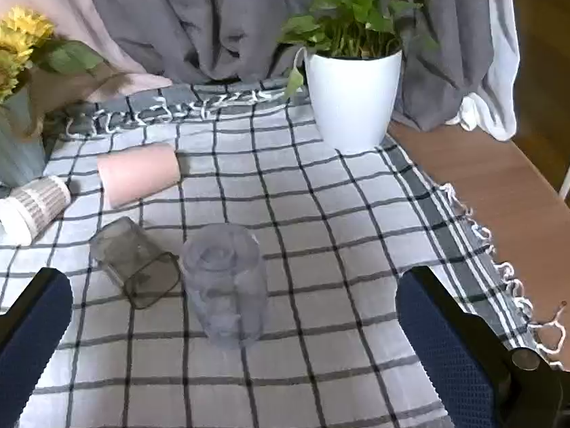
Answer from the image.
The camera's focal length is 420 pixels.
When the white plant pot and the checked cloth are compared by camera distance, the farther is the white plant pot.
The white plant pot is approximately 12.0 cm in width.
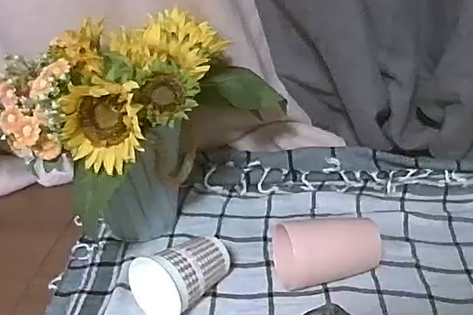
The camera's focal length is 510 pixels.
The pink cup is approximately 6.8 cm in width.
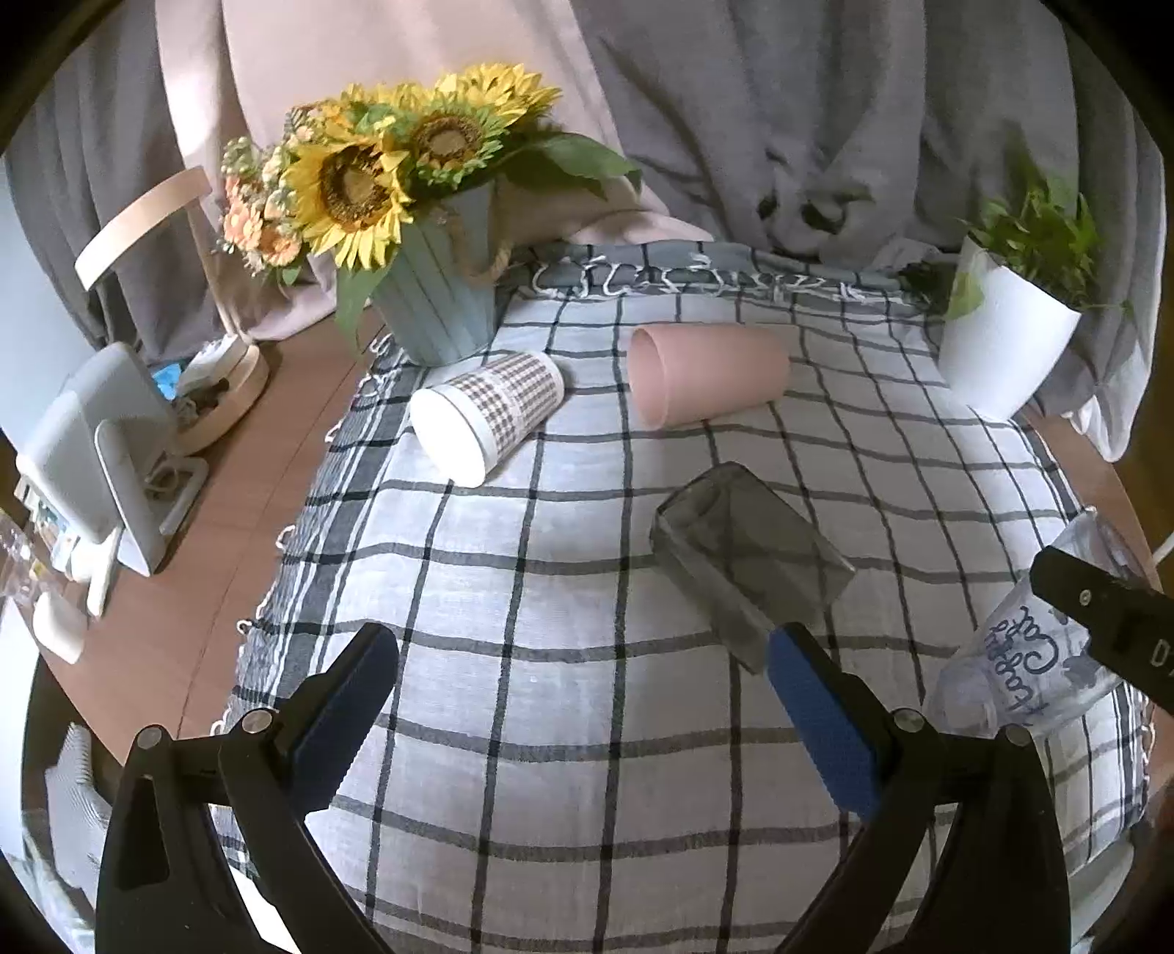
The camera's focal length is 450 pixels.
The patterned white cup at (470,419) is approximately 5.9 cm in width.
